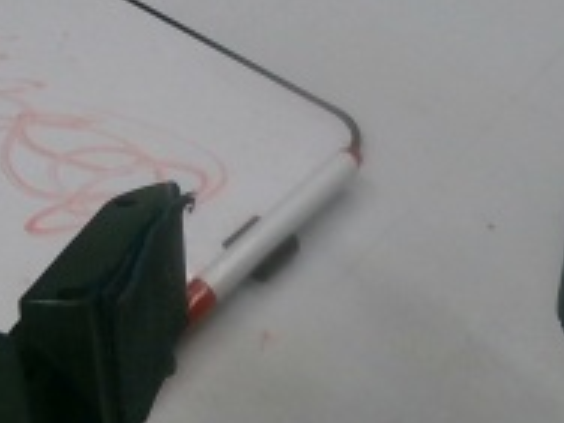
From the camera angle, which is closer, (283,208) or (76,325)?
(76,325)

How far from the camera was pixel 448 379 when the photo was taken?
0.18 meters

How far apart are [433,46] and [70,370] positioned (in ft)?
0.86

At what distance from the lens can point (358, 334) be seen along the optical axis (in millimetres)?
193

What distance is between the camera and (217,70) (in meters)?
0.27

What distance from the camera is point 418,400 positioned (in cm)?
17.9

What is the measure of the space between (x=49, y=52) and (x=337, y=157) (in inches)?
5.08

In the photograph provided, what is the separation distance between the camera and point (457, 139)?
0.26 metres

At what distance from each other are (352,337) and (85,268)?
4.96 inches

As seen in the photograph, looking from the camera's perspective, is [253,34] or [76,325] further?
[253,34]

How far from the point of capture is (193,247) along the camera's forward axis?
0.21 meters

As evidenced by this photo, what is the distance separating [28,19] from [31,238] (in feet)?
0.42

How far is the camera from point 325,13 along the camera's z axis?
31.3 centimetres

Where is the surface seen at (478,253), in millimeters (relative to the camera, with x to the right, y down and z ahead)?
(66, 14, 216)

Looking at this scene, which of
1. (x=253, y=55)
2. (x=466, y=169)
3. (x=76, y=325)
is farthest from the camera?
(x=253, y=55)

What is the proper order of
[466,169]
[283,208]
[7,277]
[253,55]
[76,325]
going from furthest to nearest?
1. [253,55]
2. [466,169]
3. [283,208]
4. [7,277]
5. [76,325]

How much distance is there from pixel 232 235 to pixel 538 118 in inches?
5.64

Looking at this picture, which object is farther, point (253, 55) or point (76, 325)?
point (253, 55)

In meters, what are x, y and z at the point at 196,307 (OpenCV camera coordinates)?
(-0.025, 0.028, 0.193)

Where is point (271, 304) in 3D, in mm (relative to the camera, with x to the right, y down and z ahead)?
(-3, 28, 199)

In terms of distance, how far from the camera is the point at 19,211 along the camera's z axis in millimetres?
215

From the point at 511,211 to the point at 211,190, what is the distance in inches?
4.22

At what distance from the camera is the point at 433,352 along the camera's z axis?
0.622 ft
